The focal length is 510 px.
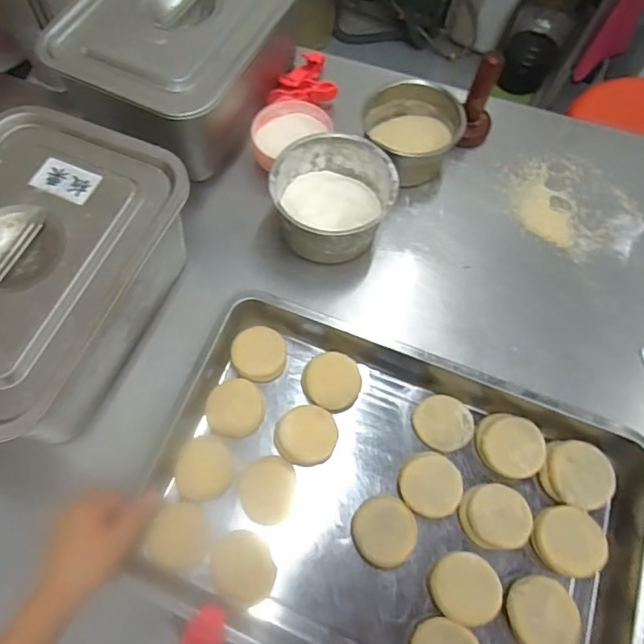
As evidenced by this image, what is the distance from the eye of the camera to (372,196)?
2.283 feet

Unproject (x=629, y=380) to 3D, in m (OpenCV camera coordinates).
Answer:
(0.355, 0.068, 0.652)

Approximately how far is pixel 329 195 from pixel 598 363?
1.275 ft

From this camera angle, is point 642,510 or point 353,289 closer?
point 642,510

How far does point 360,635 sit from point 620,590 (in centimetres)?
25.2

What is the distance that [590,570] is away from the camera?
0.543 meters

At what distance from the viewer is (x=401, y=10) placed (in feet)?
6.061

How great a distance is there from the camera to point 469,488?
571 mm

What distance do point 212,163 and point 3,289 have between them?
13.84 inches

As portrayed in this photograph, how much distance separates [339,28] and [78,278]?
1958 mm

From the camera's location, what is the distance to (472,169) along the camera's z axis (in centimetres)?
76.1

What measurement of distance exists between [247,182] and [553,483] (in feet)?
1.738

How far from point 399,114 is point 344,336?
0.355 m

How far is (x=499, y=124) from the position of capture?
78.4cm

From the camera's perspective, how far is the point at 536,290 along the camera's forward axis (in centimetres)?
68.8

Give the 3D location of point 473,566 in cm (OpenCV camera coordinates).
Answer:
(14.7, 24.3, 53.4)

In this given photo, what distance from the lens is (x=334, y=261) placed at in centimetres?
68.0

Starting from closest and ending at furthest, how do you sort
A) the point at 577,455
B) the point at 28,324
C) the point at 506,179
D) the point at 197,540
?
the point at 28,324 → the point at 197,540 → the point at 577,455 → the point at 506,179

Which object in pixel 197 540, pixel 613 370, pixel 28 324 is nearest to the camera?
pixel 28 324

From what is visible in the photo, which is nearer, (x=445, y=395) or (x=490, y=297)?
(x=445, y=395)

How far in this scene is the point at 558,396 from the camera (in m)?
0.636

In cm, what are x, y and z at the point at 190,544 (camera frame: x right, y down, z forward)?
(-13.8, 23.0, 51.9)
